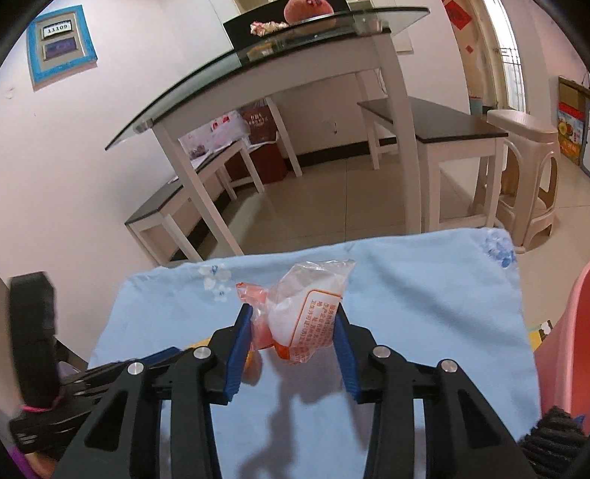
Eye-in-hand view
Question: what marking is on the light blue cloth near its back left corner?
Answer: there's a pale floral pattern on it.

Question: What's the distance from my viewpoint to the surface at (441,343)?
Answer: 12.4 centimetres.

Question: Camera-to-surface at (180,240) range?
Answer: 89.2 centimetres.

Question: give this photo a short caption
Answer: gripper holding a crumpled plastic wrapper

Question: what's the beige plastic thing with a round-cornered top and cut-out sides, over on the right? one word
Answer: stool

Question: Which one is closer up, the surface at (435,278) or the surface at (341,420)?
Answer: The surface at (341,420).

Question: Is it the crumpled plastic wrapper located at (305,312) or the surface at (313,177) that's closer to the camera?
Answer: The crumpled plastic wrapper located at (305,312).

